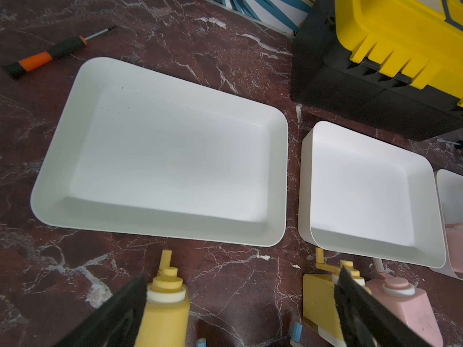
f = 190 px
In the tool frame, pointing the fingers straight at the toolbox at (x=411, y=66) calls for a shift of 21 cm right and 9 cm up.
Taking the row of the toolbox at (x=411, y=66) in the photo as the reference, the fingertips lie below it.
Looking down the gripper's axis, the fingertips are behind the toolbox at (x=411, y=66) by 21 cm.
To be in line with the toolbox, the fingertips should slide 21 cm right.
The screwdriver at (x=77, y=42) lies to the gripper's left.
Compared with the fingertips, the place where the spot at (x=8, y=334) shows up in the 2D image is lower.
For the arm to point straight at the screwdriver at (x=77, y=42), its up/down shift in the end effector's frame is 12 cm up.
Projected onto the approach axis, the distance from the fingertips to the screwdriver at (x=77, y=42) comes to 24 cm.
